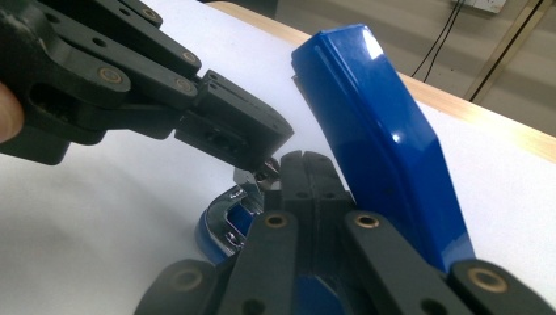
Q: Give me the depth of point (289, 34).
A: 402 millimetres
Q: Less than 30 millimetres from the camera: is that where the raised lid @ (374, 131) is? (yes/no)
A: No
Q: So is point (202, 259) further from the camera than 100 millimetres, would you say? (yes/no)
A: Yes
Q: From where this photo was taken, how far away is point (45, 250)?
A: 124 millimetres
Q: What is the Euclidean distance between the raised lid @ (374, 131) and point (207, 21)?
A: 337 millimetres
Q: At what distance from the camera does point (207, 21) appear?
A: 345 millimetres
